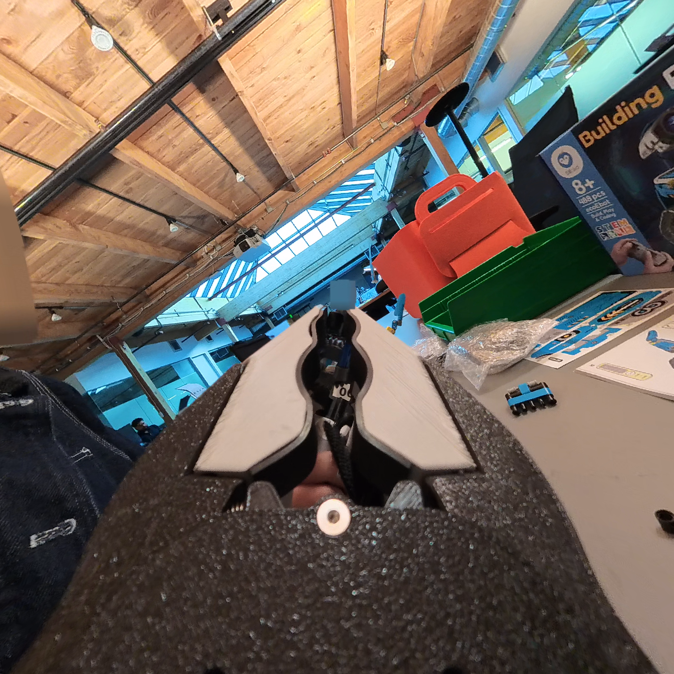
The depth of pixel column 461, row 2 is 3.49 m.
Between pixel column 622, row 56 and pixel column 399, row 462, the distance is 5.54 m.
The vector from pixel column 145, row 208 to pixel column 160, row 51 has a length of 1.97 m.
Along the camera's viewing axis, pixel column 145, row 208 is 3.81 m out.
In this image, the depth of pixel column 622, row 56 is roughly 3.21 m.
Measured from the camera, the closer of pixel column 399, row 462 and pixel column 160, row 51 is pixel column 399, row 462.
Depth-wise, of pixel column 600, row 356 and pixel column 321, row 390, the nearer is pixel column 321, row 390.
